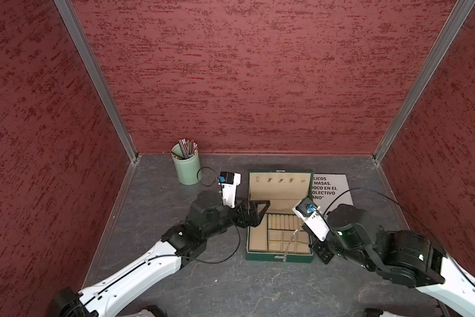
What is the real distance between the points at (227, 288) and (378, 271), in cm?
54.7
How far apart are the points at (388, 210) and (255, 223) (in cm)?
69.3
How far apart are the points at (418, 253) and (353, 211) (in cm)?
11.2
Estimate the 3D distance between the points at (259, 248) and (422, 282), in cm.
54.0
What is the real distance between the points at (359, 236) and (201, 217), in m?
0.308
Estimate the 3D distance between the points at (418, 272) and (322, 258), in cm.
19.1
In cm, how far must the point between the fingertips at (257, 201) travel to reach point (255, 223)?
10.5
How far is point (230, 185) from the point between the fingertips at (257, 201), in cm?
11.8
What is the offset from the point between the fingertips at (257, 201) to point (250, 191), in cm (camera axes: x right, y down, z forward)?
-1.7, -1.7, 19.4
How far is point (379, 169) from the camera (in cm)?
125.9
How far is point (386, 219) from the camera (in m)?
1.018
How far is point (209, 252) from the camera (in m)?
0.931
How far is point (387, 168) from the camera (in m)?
1.213
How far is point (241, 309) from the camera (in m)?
0.808
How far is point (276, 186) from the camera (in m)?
0.931
